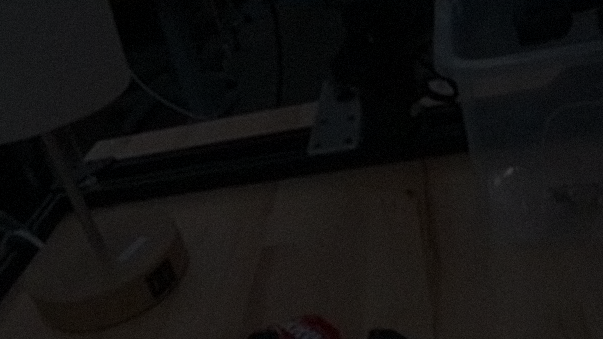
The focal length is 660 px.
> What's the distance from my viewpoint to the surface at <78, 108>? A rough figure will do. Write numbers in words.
Four hundred forty-eight millimetres.
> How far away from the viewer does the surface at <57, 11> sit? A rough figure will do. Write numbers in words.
Four hundred thirty-one millimetres.
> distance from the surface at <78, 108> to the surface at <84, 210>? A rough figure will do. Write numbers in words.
One hundred twenty millimetres.
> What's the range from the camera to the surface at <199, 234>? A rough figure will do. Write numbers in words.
Six hundred nine millimetres.
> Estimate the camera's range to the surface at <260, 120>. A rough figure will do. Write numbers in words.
Eight hundred three millimetres.
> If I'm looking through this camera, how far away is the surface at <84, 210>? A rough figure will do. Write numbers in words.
Five hundred thirty-seven millimetres.
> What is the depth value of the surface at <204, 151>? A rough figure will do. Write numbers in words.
Seven hundred twenty-six millimetres.
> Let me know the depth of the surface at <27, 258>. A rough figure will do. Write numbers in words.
Six hundred twenty-nine millimetres.
